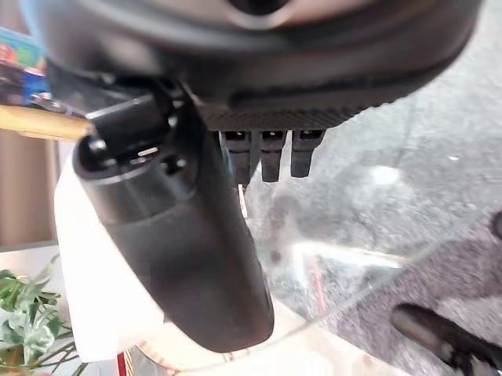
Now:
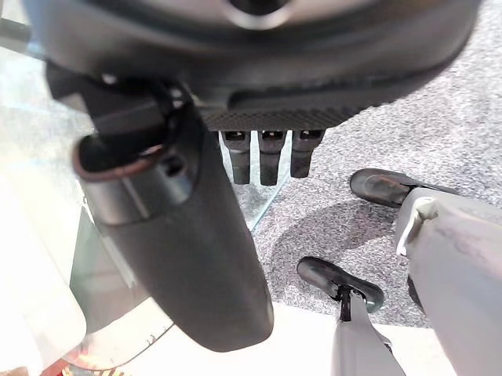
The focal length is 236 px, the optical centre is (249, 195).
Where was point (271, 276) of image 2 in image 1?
[354, 317]
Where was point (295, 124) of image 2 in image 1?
on the gripper
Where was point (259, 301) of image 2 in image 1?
on the gripper
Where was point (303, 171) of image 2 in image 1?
on the gripper
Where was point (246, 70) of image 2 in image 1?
on the gripper
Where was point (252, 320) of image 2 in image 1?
on the gripper
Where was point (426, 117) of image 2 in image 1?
out of view
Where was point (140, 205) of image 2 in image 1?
on the gripper
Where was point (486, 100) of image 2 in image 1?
out of view
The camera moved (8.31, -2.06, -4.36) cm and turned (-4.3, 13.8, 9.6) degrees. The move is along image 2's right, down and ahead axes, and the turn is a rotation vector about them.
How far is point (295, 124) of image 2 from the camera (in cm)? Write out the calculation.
Match in image 1: it moves with the camera, so can't triangulate
Depth by eye ≈ 8.1 cm
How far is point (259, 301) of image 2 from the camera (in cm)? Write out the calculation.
Match in image 1: it moves with the camera, so can't triangulate
Depth by eye ≈ 9.6 cm
